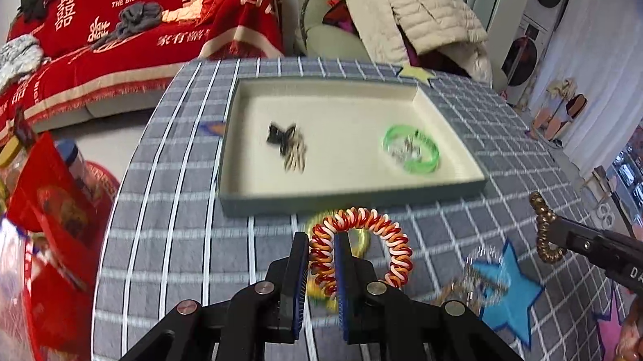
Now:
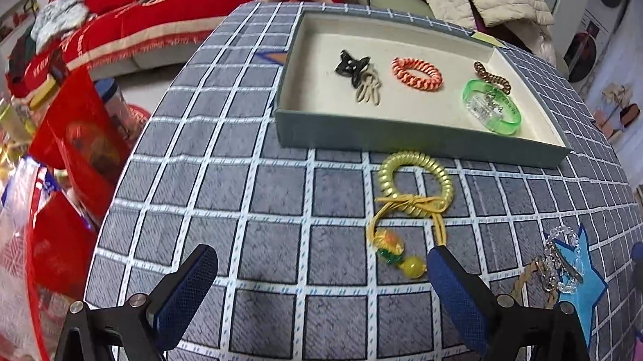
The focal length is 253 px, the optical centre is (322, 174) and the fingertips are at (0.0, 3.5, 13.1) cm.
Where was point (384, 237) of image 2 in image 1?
[311, 284]
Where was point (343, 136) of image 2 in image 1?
[274, 208]
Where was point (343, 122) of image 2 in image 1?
[271, 199]
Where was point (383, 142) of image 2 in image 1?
[307, 206]
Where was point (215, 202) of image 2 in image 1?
[183, 268]
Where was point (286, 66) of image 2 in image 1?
[224, 143]
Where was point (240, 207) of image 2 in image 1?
[202, 270]
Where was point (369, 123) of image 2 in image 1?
[293, 198]
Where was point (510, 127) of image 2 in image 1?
[427, 167]
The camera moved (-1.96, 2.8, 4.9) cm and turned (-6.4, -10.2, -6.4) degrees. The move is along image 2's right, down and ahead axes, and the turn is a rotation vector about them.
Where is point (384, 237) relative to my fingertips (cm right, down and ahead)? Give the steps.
In image 1: (311, 284)
Lens distortion: too large to triangulate
Depth by eye ≈ 14.1 cm
Right of the camera ≈ 3.6 cm
Down from the camera ≈ 3.7 cm
Offset = (right, down, depth) - fingertips = (3.6, 3.7, 14.1) - (0.0, 3.5, 13.1) = (3.6, 0.2, 1.0) cm
If I closed now, would that point be between the fingertips? maybe
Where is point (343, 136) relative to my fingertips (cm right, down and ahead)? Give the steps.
In image 1: (274, 208)
Lens distortion: small
With the camera's turn undone = (274, 208) rotated by (6.4, 10.2, 6.4) degrees = (318, 176)
Shift in y = 176 - 136 = 40 px
Pixels from centre = 176 - 174 = 2 px
Depth = (focal length * move down - pixels from centre * move ahead) / shift = (253 * 2.8 - 2 * 4.9) / 40 = (708.4 - 9.8) / 40 = 698.6 / 40 = 17.5 cm
Right of the camera = (x - centre x) * depth / focal length = (343 - 322) * 17.5 / 253 = 1.5 cm
Down from the camera = (y - centre y) * depth / focal length = (136 - 174) * 17.5 / 253 = -2.6 cm
Offset = (right, down, depth) - fingertips = (1.5, -2.6, 17.5) - (0.0, 3.5, 13.1) = (1.5, -6.1, 4.4) cm
If I closed now, would that point be between the fingertips? no
